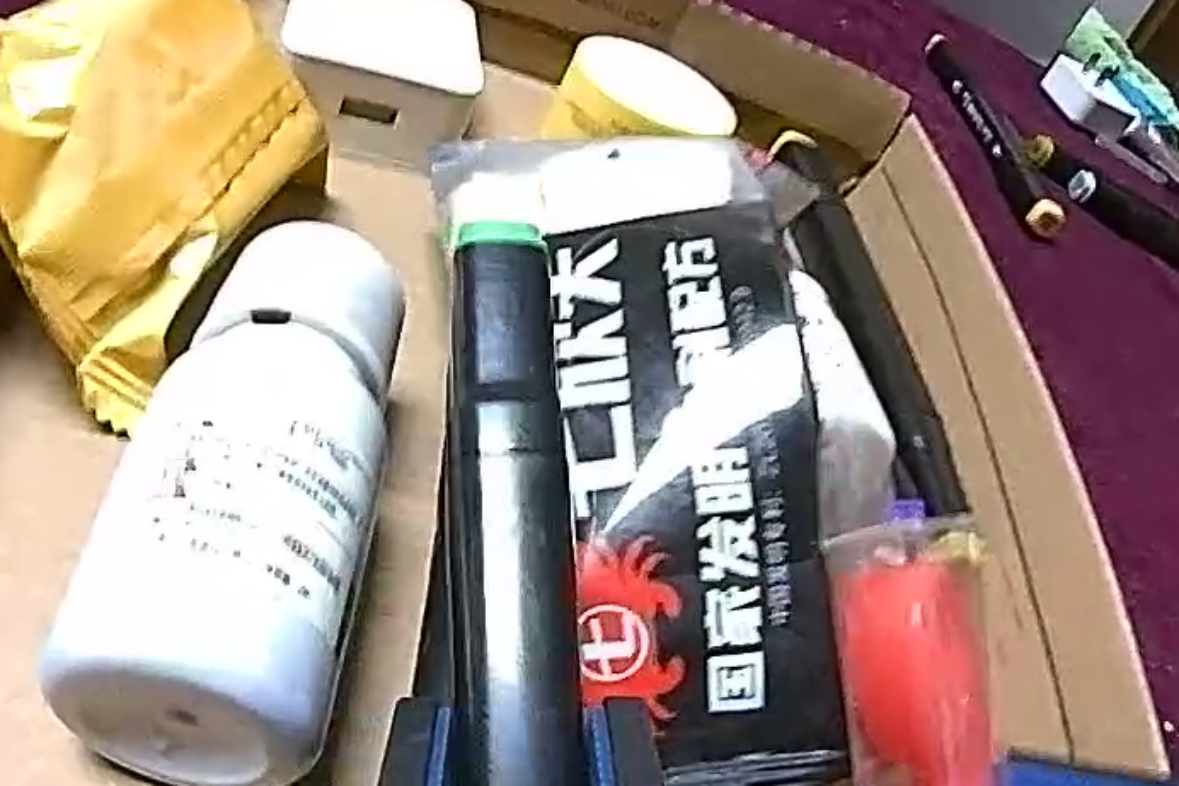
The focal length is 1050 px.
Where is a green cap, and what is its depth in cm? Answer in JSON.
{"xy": [501, 234], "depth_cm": 15.2}
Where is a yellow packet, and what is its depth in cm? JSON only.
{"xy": [130, 154], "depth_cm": 14.1}
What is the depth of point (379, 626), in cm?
14.8
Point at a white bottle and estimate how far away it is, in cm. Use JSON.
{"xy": [232, 529], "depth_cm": 10.9}
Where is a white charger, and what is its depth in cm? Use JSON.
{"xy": [380, 52], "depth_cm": 20.3}
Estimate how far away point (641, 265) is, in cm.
14.9
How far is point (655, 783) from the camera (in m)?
0.098
